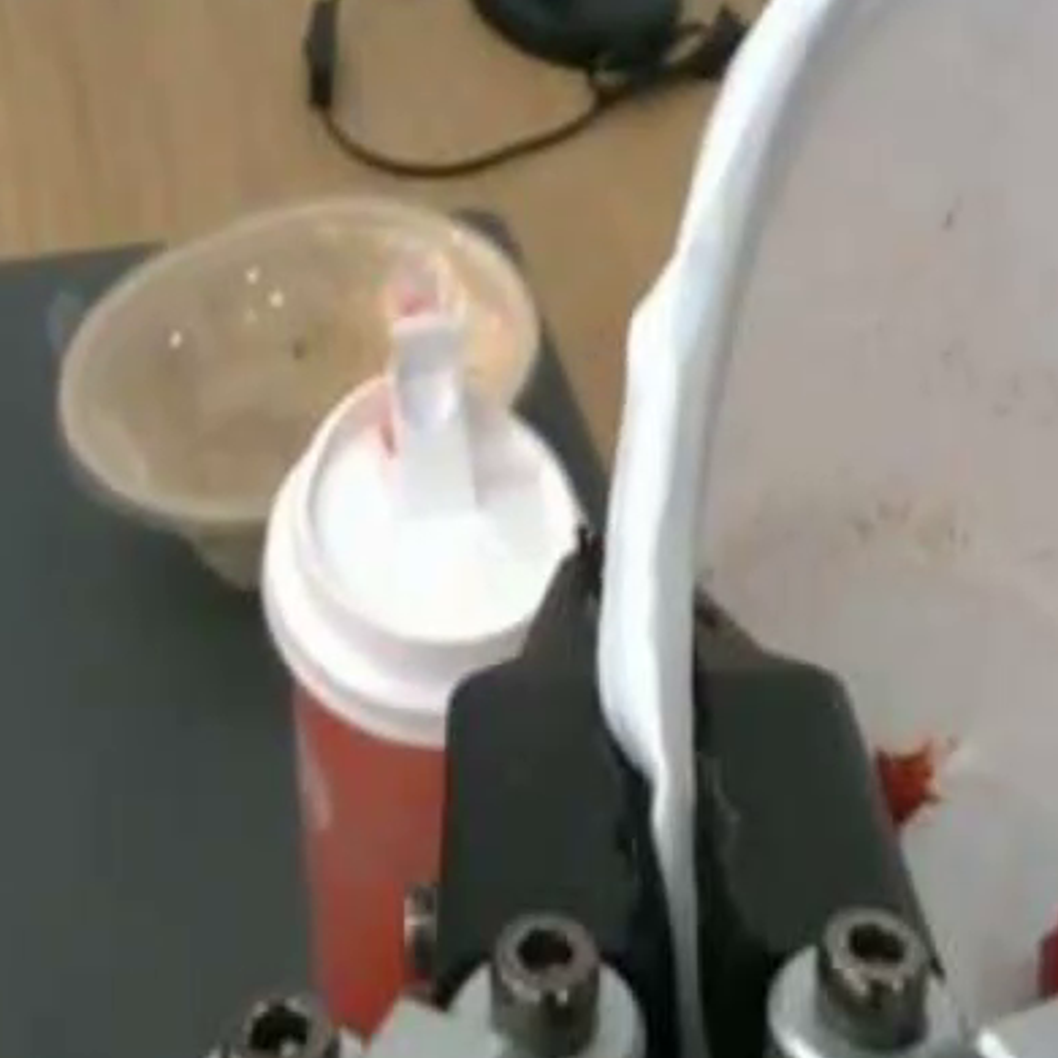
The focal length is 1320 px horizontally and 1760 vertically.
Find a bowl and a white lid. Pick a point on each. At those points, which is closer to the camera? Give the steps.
Bowl: pixel (207, 367), depth ~ 58.6 cm
White lid: pixel (424, 516), depth ~ 34.0 cm
Compare the depths: 34.0 < 58.6
Answer: white lid
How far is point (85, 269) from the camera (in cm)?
66.7
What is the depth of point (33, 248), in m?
0.676
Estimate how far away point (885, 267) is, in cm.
18.5
